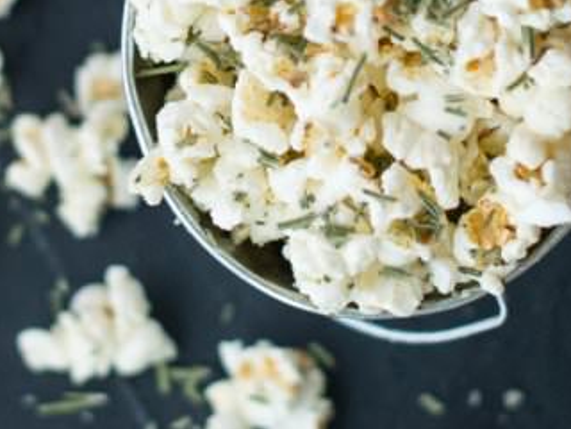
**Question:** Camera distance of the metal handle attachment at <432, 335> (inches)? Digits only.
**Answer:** 22

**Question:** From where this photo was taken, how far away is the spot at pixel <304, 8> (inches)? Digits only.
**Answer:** 19

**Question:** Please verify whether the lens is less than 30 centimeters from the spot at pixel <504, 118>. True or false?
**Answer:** false

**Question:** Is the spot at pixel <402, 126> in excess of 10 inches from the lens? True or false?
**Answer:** true

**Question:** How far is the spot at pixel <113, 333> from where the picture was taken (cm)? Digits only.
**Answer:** 60

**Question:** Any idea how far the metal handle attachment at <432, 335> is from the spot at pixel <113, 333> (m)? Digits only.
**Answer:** 0.08

